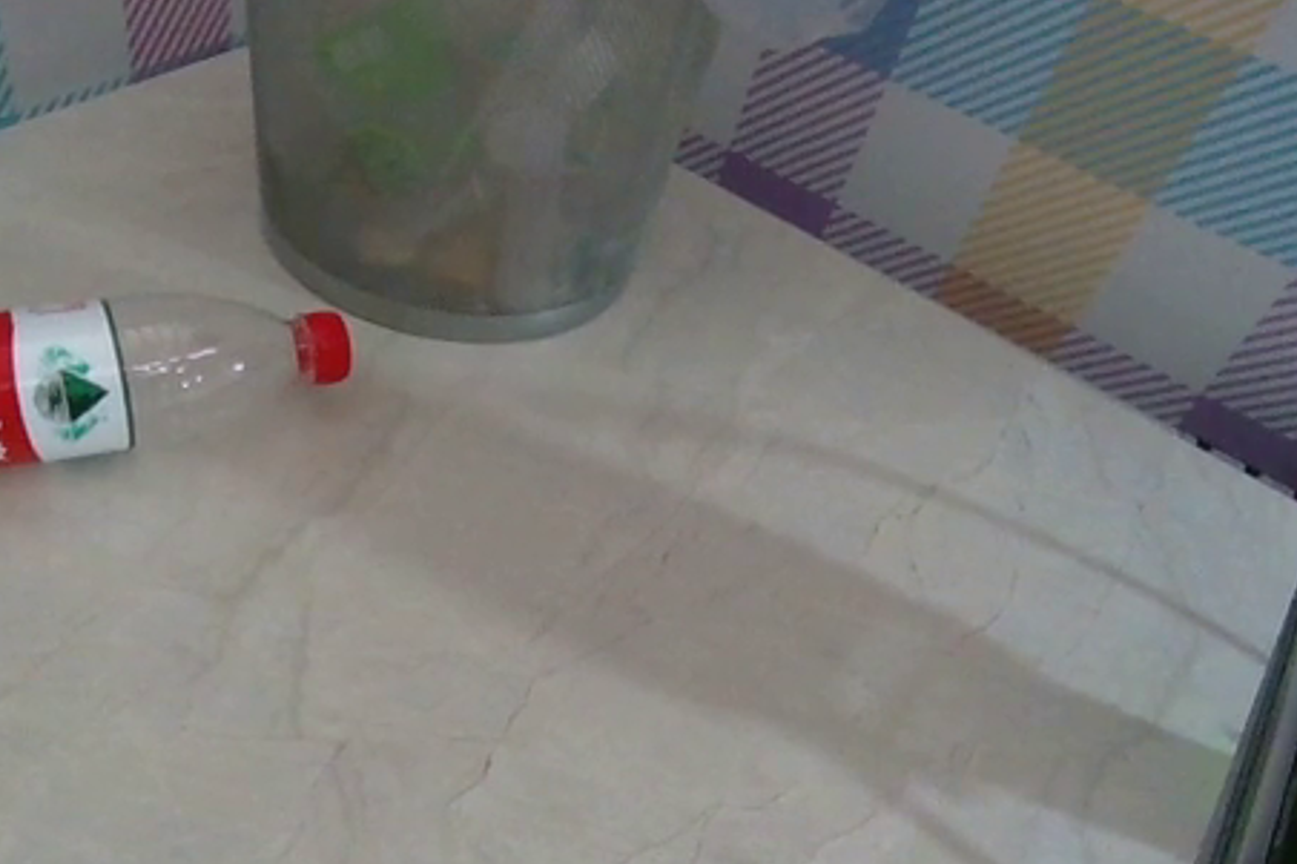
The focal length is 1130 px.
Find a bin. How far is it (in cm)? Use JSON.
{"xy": [469, 130], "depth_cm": 49.3}
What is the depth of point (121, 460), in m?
0.488
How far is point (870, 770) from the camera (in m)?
0.448
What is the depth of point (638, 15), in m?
0.468
